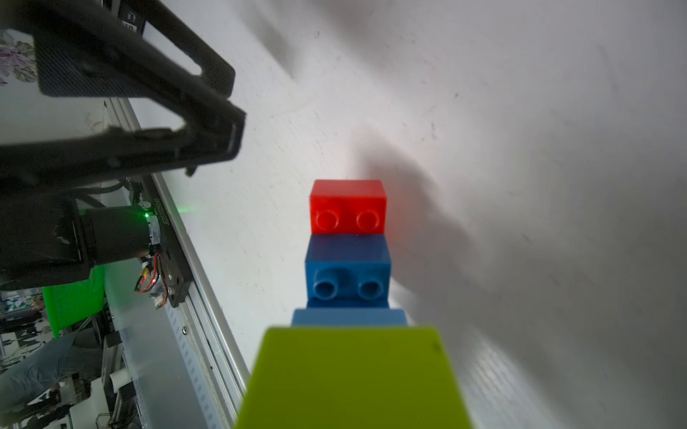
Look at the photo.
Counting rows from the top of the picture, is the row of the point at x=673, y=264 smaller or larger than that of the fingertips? smaller
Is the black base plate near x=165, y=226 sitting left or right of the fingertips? left
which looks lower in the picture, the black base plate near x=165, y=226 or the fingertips the fingertips
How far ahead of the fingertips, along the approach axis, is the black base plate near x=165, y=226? about 19.5 cm
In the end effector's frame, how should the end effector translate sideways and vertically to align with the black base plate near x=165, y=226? 22.1 cm to the left; 5.7 cm down
